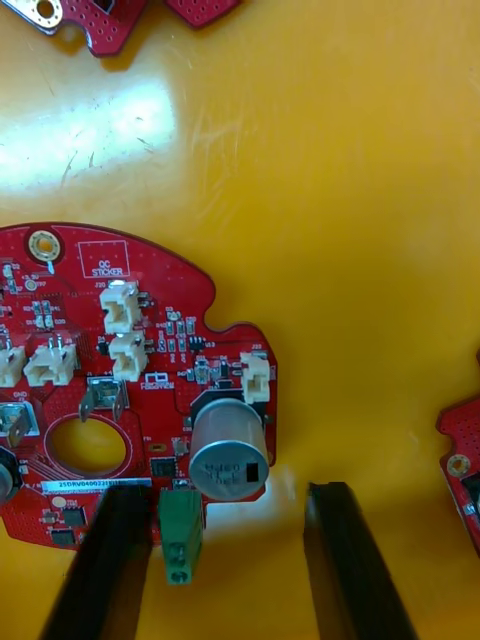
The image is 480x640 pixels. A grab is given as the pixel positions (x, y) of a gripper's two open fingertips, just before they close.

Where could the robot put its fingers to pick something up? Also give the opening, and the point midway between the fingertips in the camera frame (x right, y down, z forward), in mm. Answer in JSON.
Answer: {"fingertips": [[123, 532], [247, 512]], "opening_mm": 33, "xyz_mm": [-12, 55, 102]}

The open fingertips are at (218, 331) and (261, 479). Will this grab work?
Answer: Yes

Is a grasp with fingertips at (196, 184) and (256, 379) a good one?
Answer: No

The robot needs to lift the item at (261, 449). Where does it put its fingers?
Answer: [[143, 409], [315, 411]]

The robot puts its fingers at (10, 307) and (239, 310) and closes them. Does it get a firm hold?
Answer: Yes

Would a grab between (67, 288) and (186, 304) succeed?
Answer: Yes

